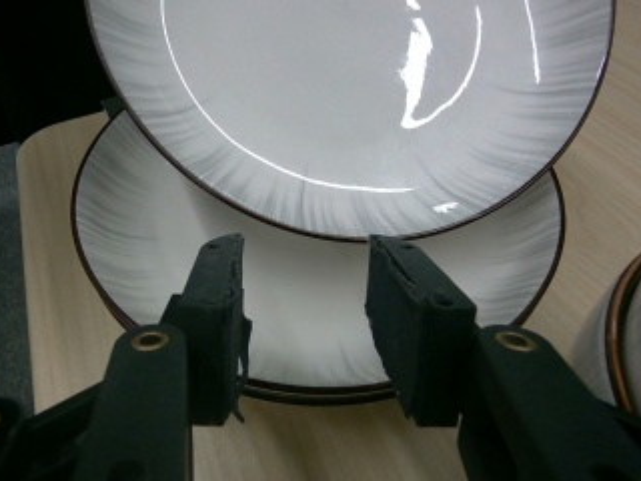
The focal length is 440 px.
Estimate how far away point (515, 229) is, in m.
0.156
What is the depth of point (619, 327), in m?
0.093
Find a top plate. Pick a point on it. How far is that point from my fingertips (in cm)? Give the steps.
Where the fingertips would meet: at (301, 265), depth ≈ 11.2 cm
Top plate: at (367, 117), depth ≈ 16.7 cm
Forward = object depth - fingertip depth = 16.7 - 11.2 = 5.5 cm
Right of the fingertips ≈ 3.0 cm
Down from the fingertips ≈ -5.4 cm
Straight-line distance = √(forward² + right² + down²) = √(5.5² + 3.0² + (-5.4)²) = 8.3 cm
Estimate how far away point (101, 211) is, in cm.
16.6
